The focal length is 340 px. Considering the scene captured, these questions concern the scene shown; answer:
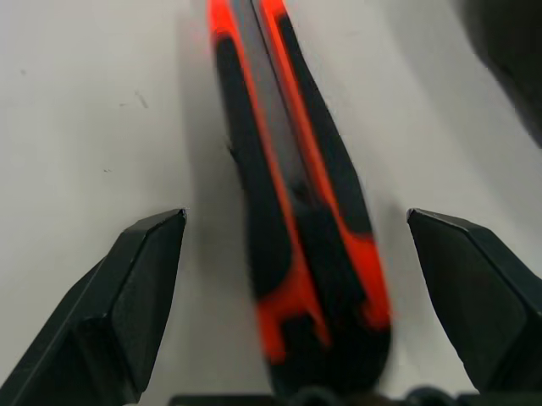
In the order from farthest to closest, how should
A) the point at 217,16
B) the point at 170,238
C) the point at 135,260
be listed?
the point at 217,16
the point at 170,238
the point at 135,260

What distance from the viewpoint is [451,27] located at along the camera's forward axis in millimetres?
140

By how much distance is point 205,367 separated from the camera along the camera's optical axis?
0.279 feet

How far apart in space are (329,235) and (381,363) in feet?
0.099

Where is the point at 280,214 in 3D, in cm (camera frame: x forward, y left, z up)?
(8.2, -0.2, -0.3)

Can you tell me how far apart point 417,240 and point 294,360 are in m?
0.049

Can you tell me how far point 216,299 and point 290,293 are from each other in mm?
27

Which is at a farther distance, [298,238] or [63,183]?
[63,183]

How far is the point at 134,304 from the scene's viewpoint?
0.216 feet

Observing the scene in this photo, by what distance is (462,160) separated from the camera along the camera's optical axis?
118mm

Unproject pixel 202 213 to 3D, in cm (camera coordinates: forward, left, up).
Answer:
(10.1, 2.0, -0.3)

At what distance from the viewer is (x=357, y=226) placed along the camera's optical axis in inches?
3.32

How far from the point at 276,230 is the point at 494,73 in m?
0.121

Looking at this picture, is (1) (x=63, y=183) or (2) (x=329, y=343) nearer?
(2) (x=329, y=343)

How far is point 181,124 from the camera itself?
0.355 ft

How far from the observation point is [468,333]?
2.93 inches

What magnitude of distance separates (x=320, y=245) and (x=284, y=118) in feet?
0.123

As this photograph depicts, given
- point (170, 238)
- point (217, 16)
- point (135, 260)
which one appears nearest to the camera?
point (135, 260)

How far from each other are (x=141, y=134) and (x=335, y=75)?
7.1 centimetres

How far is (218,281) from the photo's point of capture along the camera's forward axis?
9.5cm

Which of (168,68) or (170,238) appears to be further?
(168,68)

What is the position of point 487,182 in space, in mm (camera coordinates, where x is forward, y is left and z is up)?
(119, -77, 8)

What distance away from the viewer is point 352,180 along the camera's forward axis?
0.300ft
